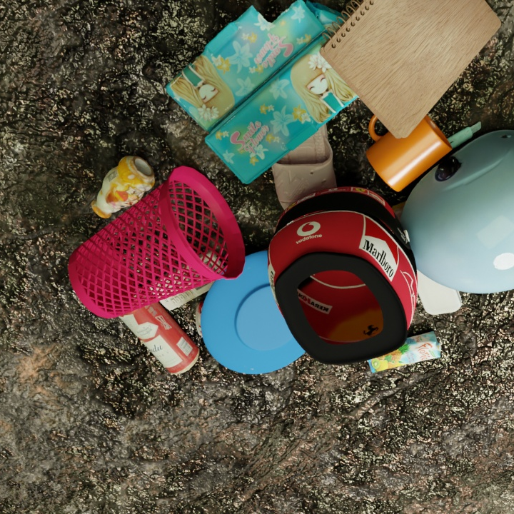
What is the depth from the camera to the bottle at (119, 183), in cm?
101.3
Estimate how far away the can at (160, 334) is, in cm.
114.4
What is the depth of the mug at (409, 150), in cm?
94.4
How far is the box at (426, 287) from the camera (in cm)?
105.1
